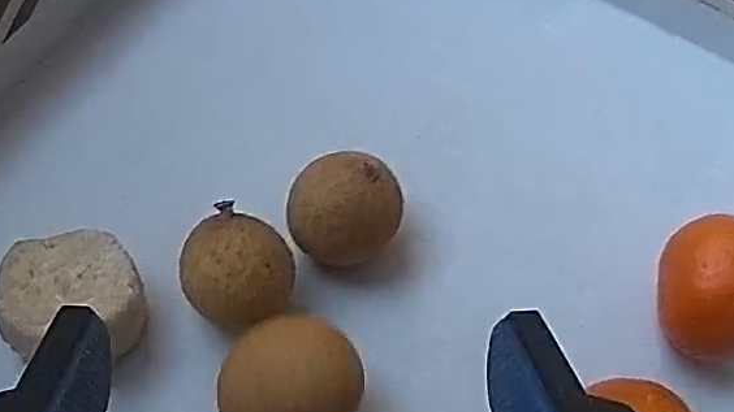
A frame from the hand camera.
Prompt: I'd like to know the width of the brown fruit seen at (345, 206). Answer in m.
Response: 0.024

Prompt: how far apart the pale round slice seen at (42, 276) and the brown fruit seen at (345, 206)
Answer in m.
Response: 0.062

